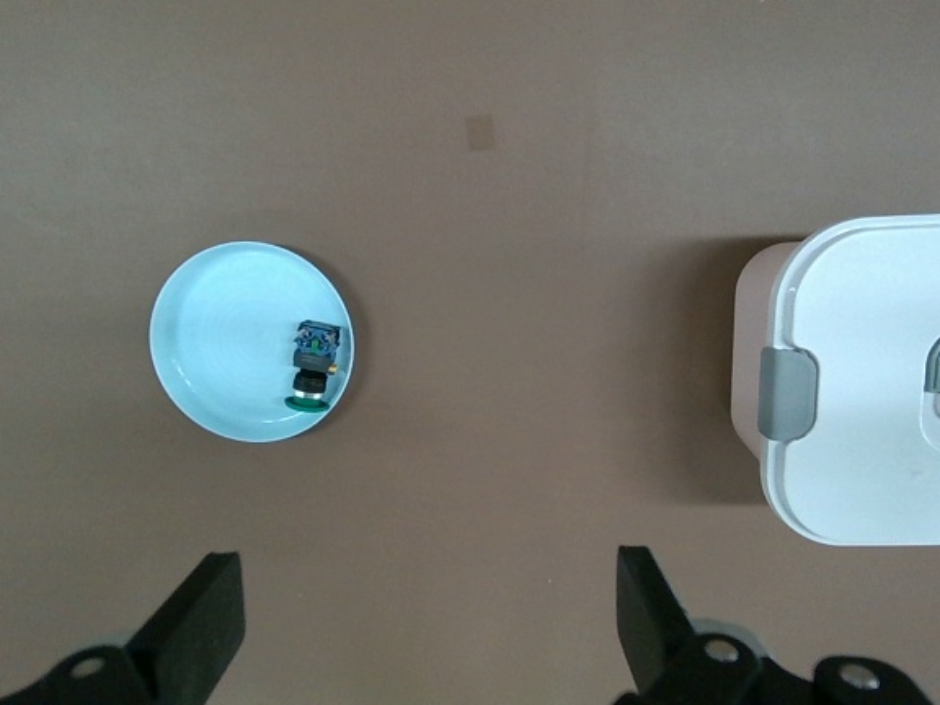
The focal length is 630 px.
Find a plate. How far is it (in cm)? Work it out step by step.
Location: (230, 309)
Endpoints: (150, 341), (353, 341)
Size in pixels = 353 - 150 = 203 px
Physical size ≈ 18.3 cm
Distance from the camera = focal length · physical size / size in pixels = 630 · 18.3 / 203 = 56.8 cm
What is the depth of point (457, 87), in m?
0.54
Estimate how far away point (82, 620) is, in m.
0.63
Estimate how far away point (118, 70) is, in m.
0.54
